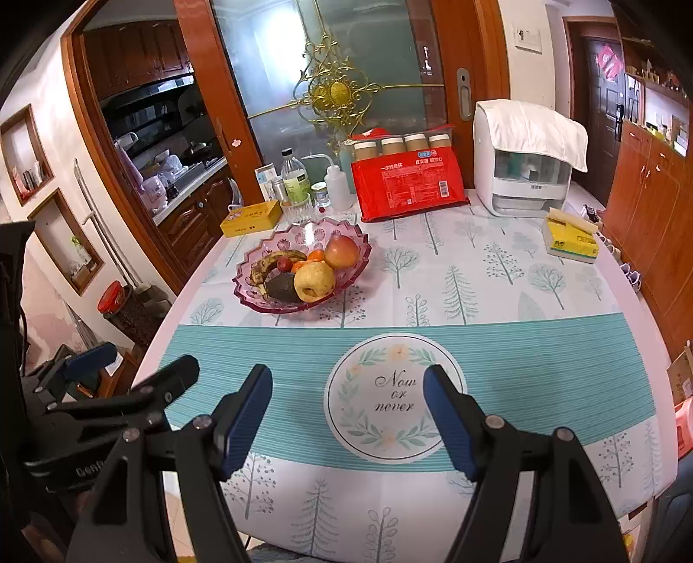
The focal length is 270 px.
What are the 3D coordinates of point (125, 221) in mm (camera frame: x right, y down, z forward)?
(-1132, -395, 956)

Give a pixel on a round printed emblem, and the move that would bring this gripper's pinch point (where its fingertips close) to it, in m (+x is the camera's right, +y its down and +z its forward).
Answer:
[394, 394], offset (0.065, 0.100, 0.225)

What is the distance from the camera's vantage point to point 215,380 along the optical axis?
0.422 m

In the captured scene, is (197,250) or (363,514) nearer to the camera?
(363,514)

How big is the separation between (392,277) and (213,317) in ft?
1.291

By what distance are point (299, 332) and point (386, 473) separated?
278 mm

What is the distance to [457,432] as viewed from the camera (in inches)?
3.26

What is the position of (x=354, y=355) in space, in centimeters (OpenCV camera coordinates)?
(1.0, 8.9, 41.1)

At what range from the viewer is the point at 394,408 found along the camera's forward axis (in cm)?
34.0

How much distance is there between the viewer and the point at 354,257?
0.474m

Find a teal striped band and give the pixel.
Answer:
(259, 346)

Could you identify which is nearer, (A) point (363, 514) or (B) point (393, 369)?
(A) point (363, 514)

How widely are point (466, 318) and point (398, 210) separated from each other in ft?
1.097

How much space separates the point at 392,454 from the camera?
295 mm

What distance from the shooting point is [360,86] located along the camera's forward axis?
56.5 centimetres

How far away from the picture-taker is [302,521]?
247 millimetres

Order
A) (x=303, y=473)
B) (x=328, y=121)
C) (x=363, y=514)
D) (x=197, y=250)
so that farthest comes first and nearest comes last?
(x=197, y=250) → (x=328, y=121) → (x=303, y=473) → (x=363, y=514)

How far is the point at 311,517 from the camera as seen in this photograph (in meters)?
0.251

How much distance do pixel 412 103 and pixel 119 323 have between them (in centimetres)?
169.2
